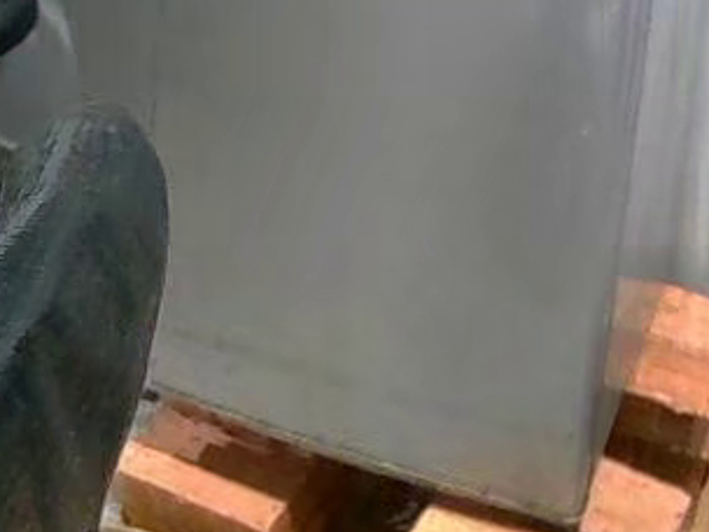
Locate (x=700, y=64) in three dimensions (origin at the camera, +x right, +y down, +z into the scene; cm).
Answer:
(32.5, -19.0, 86.7)

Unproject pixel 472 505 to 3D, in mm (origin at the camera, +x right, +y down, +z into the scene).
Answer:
(102, 208, 839)

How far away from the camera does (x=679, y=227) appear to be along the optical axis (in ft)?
3.28

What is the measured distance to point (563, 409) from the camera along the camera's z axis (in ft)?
2.37

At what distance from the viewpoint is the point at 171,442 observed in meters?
1.00

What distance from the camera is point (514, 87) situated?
58.5 centimetres

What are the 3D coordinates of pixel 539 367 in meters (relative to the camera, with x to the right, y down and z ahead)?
(0.137, 0.075, 0.707)

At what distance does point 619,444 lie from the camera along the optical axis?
0.89 m

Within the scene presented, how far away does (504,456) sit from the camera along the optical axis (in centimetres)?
78.3

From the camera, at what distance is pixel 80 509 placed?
7.5 cm

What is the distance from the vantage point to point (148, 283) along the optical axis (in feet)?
0.30

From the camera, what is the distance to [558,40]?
0.56 meters
